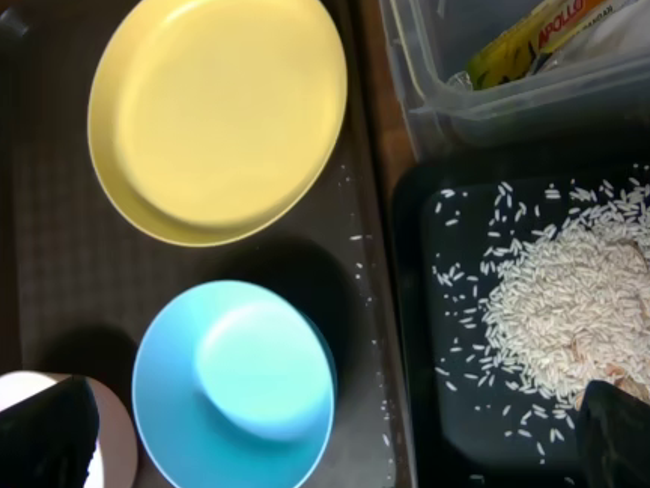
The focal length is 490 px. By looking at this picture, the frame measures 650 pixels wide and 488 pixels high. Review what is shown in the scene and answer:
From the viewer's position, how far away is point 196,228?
32.2 cm

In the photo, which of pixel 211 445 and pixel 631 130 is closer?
pixel 631 130

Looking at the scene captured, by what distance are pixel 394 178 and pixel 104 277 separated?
21.4 centimetres

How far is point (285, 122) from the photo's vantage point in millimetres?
309

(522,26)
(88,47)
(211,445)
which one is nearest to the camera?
(522,26)

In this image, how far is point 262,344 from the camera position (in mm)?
300

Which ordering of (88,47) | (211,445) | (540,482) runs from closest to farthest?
(540,482)
(211,445)
(88,47)

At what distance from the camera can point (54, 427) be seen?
0.272 ft

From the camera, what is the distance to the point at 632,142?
245mm

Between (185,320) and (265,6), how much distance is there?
0.678 ft

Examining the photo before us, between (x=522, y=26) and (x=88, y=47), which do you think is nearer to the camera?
(x=522, y=26)

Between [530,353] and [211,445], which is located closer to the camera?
[530,353]

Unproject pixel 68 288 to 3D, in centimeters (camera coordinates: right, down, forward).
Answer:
(-18.5, 3.2, 35.3)

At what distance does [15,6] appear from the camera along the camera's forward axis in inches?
15.08

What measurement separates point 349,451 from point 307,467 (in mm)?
38

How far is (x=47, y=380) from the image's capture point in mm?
303

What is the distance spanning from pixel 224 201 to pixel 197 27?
0.405 feet

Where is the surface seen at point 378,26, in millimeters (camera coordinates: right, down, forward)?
(32, -132, 295)

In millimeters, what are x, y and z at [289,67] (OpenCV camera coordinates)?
(-22, -112, 310)

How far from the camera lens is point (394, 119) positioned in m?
0.287

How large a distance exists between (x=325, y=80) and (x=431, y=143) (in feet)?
0.249

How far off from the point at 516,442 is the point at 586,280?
92mm

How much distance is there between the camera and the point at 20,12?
0.384 metres
